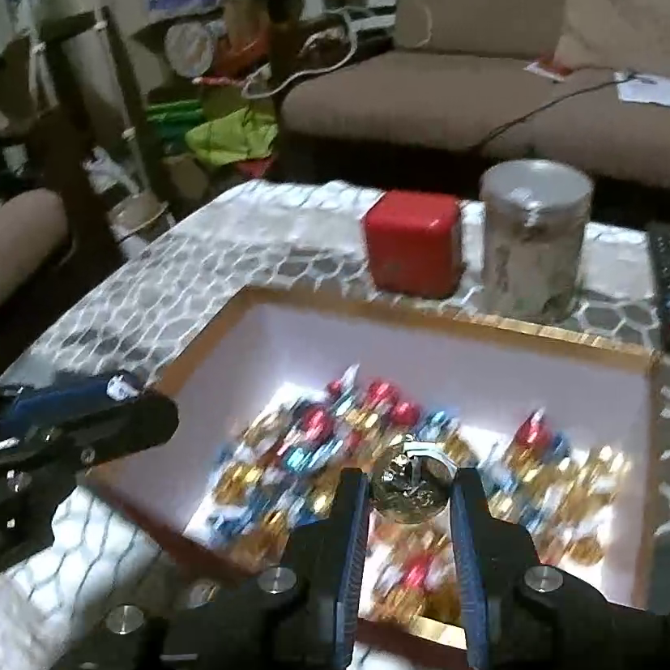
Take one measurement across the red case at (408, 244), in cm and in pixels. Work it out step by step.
Actual span ≈ 7.9 cm
Edge pixels: (365, 244), (461, 244)
Span in pixels = 461 − 365 = 96 px
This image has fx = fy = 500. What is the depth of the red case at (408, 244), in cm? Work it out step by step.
Distance from the camera = focal length × actual span ÷ span in pixels = 500 × 7.9 ÷ 96 = 41.1 cm
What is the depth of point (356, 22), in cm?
123.7
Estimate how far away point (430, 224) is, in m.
0.386
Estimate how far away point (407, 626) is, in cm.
15.4
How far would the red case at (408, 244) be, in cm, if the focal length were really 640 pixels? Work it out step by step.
Distance from the camera = focal length × actual span ÷ span in pixels = 640 × 7.9 ÷ 96 = 52.7 cm
